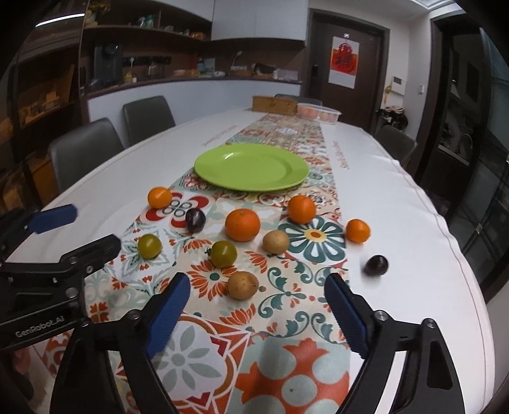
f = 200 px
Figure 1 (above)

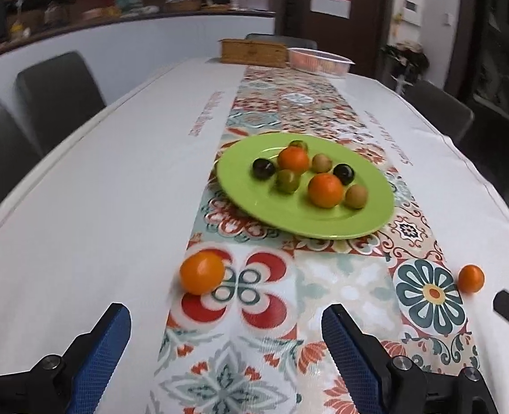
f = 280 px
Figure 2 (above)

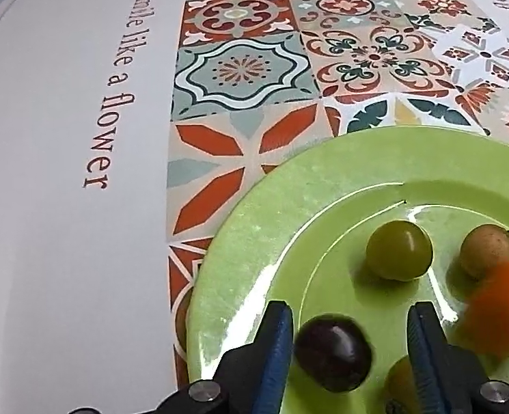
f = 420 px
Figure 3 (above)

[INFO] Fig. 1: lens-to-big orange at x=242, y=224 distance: 21.3 centimetres
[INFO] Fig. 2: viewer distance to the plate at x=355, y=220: 27.7 centimetres
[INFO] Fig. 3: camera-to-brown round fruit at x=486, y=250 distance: 15.8 centimetres
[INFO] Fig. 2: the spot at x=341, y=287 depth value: 22.7 centimetres
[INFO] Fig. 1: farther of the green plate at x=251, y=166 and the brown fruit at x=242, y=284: the green plate
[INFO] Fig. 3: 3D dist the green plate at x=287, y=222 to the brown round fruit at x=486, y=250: 9.0 centimetres
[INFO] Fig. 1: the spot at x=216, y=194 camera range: 30.7 centimetres
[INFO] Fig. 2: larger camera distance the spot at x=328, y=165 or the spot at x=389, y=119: the spot at x=389, y=119
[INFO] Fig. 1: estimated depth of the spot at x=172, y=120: 111.1 centimetres
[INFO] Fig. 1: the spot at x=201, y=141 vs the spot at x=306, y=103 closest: the spot at x=201, y=141
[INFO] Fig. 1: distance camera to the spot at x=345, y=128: 91.2 centimetres
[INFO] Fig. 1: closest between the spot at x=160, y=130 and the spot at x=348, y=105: the spot at x=160, y=130
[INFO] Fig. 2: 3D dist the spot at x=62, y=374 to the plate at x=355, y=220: 27.7 centimetres
